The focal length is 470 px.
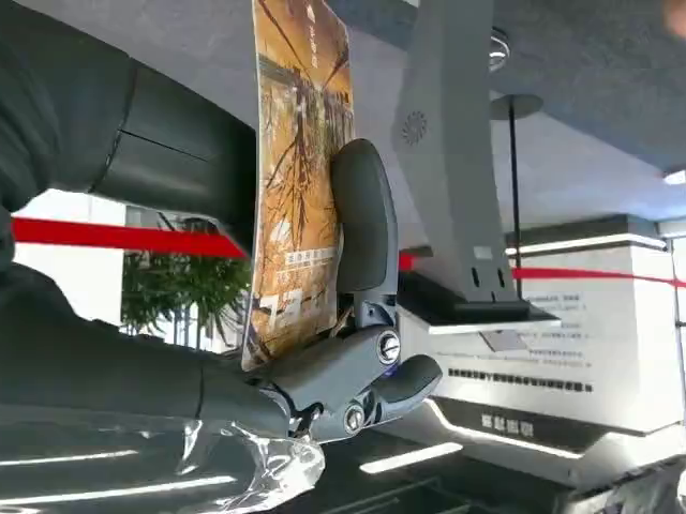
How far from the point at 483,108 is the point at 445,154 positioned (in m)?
0.249

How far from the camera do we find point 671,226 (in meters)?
5.546

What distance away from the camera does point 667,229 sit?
556.9 centimetres

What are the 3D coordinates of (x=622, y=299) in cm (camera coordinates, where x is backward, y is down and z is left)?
(-526.0, 48.1, -316.4)

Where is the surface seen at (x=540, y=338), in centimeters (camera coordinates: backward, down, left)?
(-590.8, 104.4, -251.4)

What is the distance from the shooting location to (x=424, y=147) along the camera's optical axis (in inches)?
49.95

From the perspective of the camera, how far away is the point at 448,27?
50.30 inches

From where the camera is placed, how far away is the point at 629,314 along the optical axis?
5195mm

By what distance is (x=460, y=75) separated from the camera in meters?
1.292

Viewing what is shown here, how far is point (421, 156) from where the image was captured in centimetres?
127.7

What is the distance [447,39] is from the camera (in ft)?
4.167
